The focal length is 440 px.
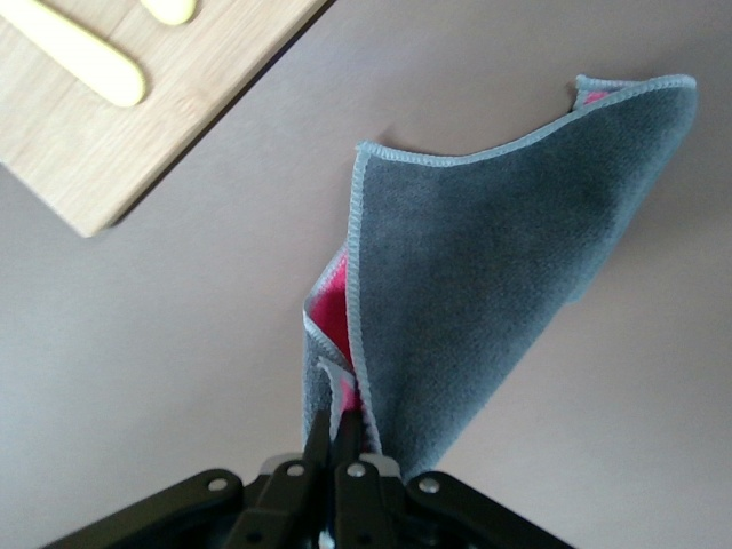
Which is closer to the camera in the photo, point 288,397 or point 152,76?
point 152,76

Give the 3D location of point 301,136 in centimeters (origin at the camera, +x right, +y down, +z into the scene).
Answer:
(-3.6, -7.4, 23.4)

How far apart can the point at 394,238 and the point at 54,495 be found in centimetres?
36.7

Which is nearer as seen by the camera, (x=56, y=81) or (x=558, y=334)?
(x=56, y=81)

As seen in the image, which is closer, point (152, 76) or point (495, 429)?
point (152, 76)

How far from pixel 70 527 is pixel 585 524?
42.8 centimetres

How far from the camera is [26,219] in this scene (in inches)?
10.45

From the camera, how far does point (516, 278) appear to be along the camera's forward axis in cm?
23.7

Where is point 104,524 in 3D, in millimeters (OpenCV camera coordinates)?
(-58, 54, 96)

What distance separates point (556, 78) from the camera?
0.21 meters

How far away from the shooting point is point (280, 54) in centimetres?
21.8

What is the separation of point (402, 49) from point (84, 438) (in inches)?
13.95

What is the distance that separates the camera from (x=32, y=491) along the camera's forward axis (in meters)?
0.37

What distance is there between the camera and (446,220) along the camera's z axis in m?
0.24

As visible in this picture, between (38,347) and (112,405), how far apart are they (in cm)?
6.4

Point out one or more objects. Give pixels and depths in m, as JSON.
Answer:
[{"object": "cloth", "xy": [480, 263], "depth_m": 0.237}]

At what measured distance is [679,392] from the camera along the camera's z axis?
0.919ft

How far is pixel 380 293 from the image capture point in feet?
0.73
